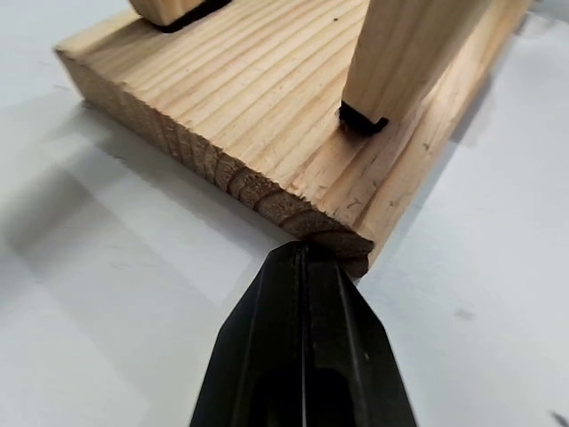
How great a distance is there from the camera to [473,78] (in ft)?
0.36

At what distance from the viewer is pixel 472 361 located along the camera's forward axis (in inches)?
3.20

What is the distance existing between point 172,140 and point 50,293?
69mm

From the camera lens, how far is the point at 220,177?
0.10 meters

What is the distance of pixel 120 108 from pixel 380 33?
103 millimetres

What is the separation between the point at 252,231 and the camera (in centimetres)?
10.7

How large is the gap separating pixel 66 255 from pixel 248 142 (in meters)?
0.08

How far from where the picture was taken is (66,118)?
0.431 feet

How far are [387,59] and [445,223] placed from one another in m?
0.06

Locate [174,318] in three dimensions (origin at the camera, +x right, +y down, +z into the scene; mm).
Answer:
(-39, 29, 89)

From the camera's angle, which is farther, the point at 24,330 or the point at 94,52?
the point at 94,52

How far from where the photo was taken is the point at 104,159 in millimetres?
121

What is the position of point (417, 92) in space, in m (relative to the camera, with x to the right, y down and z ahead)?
(0.035, -0.040, 0.078)

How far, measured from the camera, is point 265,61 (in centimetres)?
11.3

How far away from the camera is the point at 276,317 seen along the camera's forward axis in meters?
0.06

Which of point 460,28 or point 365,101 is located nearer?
point 460,28

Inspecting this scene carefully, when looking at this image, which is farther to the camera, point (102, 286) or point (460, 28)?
point (102, 286)
